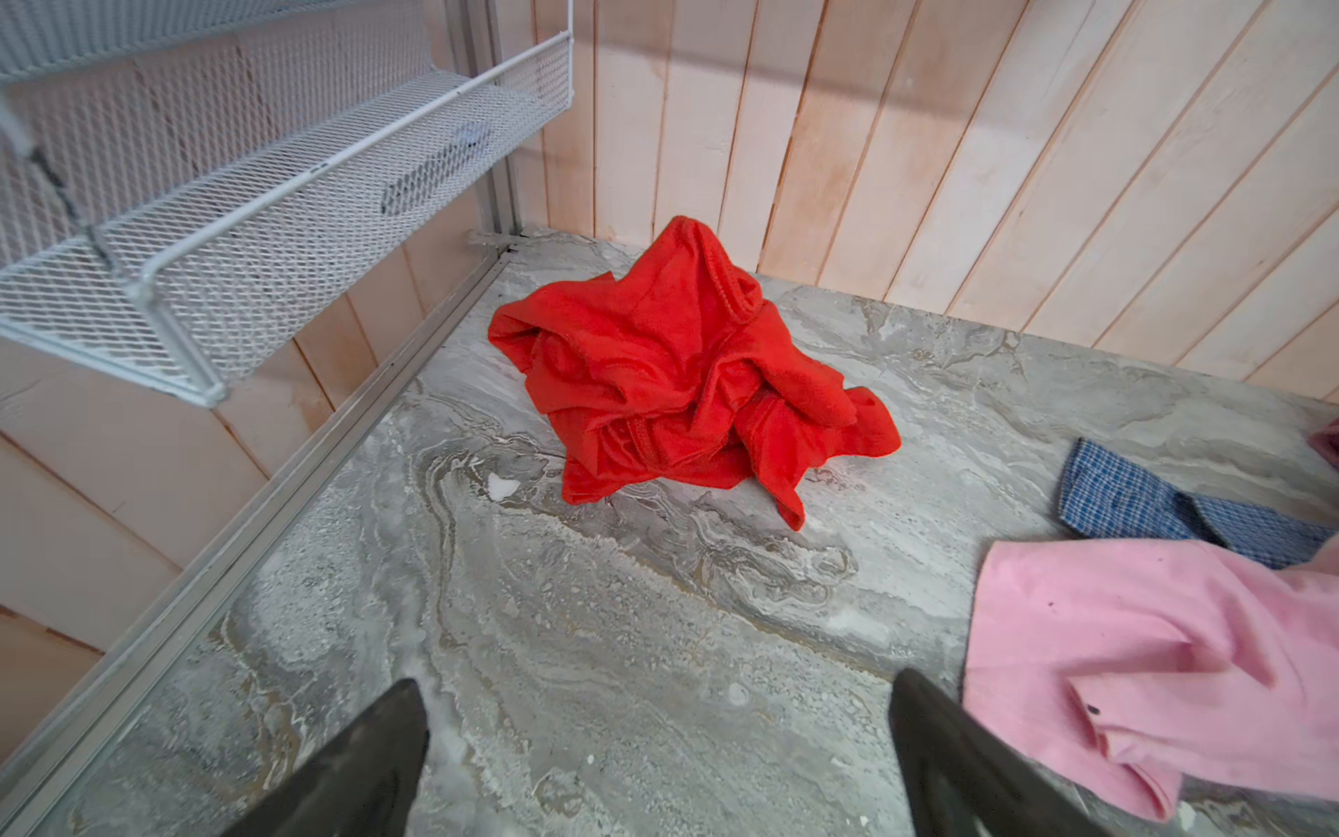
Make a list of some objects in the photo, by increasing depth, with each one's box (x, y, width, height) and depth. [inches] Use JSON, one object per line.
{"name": "red cloth", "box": [489, 217, 411, 313], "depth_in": 10.1}
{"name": "blue checkered cloth", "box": [1059, 439, 278, 131], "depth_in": 12.6}

